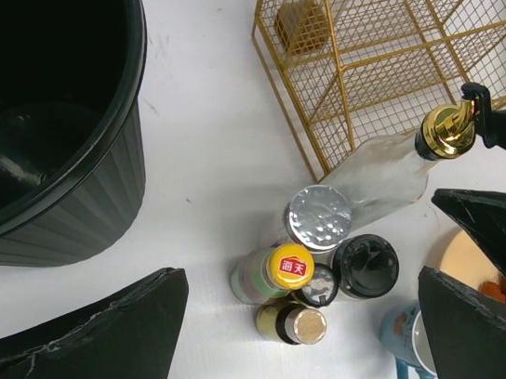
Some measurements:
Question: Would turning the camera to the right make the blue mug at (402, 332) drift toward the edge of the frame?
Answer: no

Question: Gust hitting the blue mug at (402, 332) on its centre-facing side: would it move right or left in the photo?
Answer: right

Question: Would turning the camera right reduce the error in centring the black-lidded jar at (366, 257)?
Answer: yes

